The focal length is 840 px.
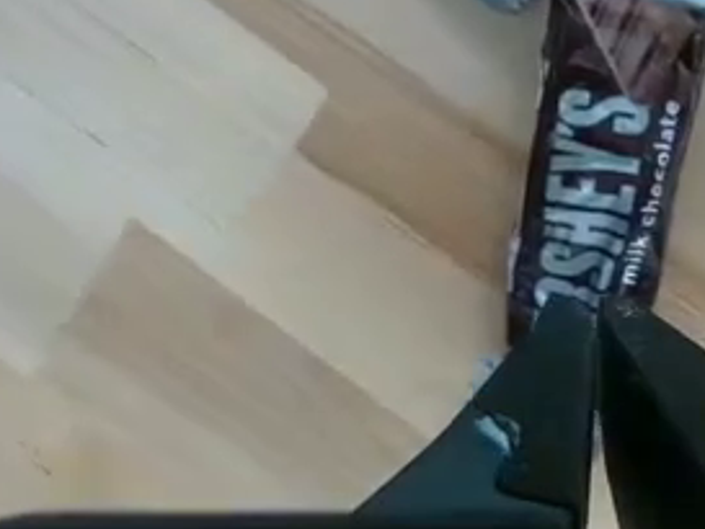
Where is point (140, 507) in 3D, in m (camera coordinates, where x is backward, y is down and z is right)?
(-0.189, 0.049, -0.042)

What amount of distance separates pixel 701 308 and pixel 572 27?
2.11 inches

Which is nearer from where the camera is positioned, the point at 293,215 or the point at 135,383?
the point at 293,215

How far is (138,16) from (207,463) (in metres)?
0.088

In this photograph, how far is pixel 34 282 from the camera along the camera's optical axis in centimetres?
18.6

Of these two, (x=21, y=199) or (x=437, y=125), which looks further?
(x=21, y=199)

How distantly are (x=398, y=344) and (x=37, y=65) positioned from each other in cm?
8.7

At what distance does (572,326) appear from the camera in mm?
94

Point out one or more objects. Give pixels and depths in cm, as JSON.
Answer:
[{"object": "dark brown candy bar", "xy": [600, 166], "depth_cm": 12.9}]

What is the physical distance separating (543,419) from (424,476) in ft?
0.043

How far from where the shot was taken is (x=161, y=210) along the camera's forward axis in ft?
0.564

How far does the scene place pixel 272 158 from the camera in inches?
6.35

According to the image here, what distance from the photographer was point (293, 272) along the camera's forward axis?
165 millimetres

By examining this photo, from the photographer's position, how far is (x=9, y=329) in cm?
19.0

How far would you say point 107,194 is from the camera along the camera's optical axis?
0.576 ft

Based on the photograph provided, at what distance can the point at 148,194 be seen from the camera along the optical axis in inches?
6.78

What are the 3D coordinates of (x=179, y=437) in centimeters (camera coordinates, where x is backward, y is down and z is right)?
(-18.2, 3.4, -3.3)

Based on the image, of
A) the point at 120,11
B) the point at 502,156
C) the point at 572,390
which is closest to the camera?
the point at 572,390
